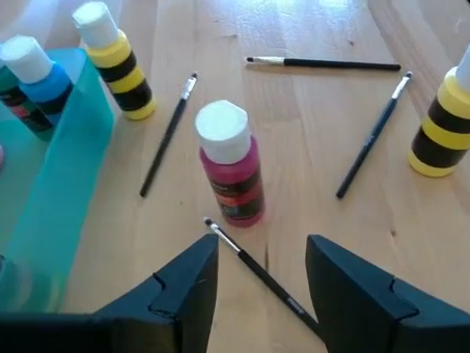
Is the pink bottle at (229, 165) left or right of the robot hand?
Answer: left
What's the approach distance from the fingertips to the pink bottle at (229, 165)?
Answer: 7.9 centimeters
